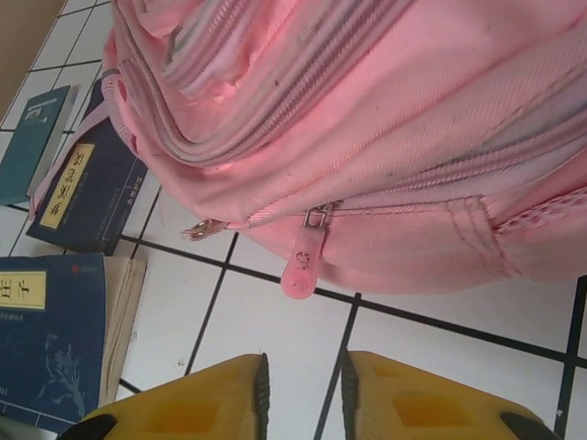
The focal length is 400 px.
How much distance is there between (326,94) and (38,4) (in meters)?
0.73

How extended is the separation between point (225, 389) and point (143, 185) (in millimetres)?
315

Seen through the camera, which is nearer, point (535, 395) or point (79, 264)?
point (535, 395)

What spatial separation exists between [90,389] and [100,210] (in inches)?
6.17

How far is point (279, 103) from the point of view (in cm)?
12.9

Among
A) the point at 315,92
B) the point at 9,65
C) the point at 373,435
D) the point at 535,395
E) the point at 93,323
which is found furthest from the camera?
the point at 9,65

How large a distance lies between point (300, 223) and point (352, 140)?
5.6cm

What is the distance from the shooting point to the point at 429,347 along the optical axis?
0.635ft

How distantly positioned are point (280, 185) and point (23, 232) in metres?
0.42

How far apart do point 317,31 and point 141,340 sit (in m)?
0.25

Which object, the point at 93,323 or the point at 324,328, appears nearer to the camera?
the point at 324,328

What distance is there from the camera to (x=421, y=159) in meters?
0.11

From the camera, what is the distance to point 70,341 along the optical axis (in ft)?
0.97

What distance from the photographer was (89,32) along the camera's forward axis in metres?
0.54

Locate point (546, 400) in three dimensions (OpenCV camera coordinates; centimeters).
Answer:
(10.6, 7.6, 16.4)

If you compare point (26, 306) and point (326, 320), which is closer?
point (326, 320)

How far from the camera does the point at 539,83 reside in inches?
3.78

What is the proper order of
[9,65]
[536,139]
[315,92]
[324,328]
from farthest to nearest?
[9,65] → [324,328] → [315,92] → [536,139]

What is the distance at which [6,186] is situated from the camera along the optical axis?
475 millimetres

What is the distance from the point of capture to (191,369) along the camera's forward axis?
259 mm

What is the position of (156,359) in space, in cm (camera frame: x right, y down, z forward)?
(-9.5, 9.7, 27.6)

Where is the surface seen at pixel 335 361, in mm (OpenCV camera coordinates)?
(22, 76, 214)

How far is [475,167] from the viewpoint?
113 mm
